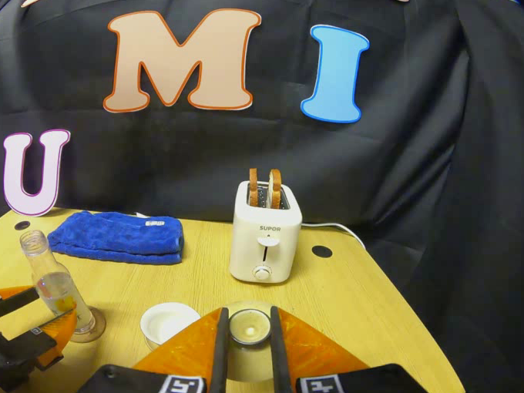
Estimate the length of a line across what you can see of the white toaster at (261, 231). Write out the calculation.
True size ≈ 11.6 cm
Opposite edges: (233, 229), (297, 235)
Size in pixels = √((297 - 233)² + (235 - 229)²) = 64 px
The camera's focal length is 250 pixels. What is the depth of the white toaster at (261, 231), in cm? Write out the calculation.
Distance from the camera = focal length · true size / size in pixels = 250 · 11.6 / 64 = 45.3 cm
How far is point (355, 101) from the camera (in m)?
0.552
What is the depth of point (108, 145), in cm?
59.1
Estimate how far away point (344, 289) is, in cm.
46.9
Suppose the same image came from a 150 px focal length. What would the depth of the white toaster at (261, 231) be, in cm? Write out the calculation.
Distance from the camera = focal length · true size / size in pixels = 150 · 11.6 / 64 = 27.2 cm
